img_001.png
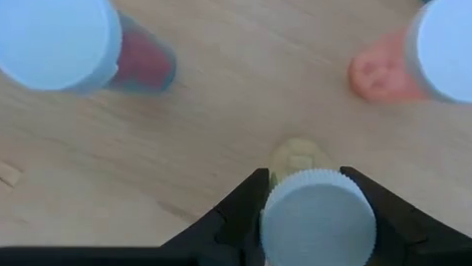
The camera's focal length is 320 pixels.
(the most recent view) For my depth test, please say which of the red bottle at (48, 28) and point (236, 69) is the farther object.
Point (236, 69).
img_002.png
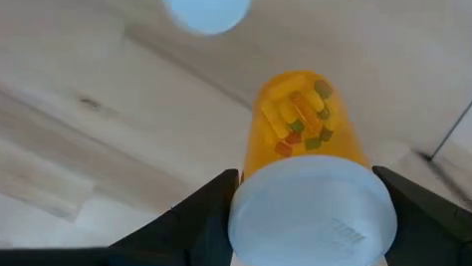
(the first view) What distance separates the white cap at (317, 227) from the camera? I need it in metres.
Around 0.071 m.
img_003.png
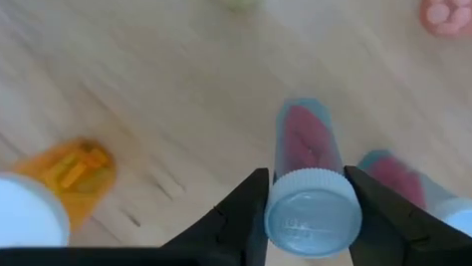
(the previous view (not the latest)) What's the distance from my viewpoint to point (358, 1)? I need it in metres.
Around 0.195 m.
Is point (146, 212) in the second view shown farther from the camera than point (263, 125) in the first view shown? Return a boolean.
True
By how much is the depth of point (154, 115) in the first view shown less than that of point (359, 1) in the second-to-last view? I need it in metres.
0.057 m.
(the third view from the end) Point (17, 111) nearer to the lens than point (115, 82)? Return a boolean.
False
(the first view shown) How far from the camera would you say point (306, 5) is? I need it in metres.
Around 0.129 m.
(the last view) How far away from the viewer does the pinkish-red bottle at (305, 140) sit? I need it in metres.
Around 0.104 m.
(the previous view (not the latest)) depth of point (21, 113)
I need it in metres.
Around 0.234 m.
